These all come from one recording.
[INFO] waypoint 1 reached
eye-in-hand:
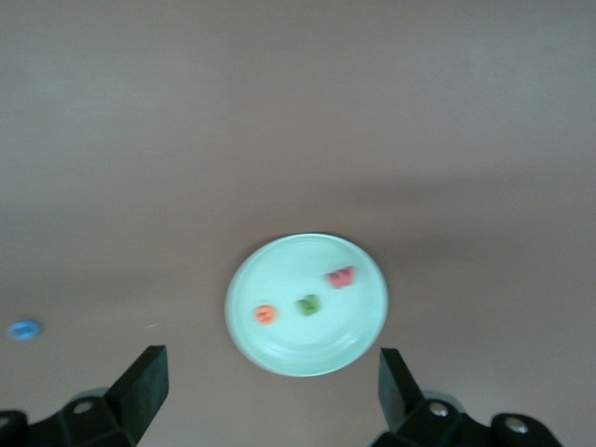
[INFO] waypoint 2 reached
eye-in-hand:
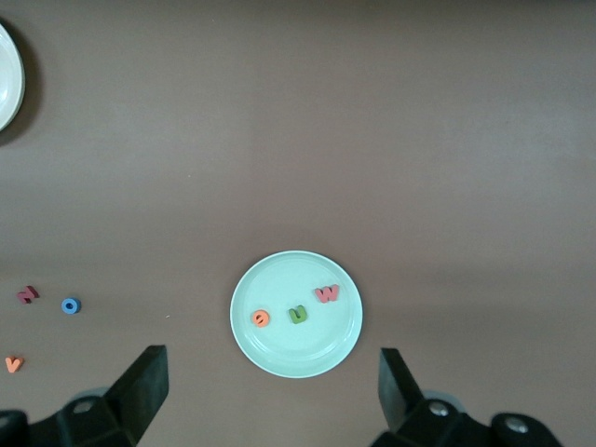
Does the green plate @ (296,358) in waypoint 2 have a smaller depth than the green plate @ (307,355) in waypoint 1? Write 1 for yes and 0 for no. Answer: 0
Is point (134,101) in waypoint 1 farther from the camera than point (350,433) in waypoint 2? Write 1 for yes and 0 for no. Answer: 0
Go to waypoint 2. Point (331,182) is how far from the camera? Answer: Approx. 0.539 metres
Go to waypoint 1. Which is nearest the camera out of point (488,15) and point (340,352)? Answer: Point (488,15)
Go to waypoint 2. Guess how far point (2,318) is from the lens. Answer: Approx. 0.574 metres
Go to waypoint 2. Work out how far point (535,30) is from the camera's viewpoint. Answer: Approx. 0.511 metres
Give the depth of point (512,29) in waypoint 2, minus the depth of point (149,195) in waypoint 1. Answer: 0.088 metres
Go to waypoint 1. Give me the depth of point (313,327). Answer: Approx. 0.482 metres
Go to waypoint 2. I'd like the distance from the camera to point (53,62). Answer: Approx. 0.530 metres
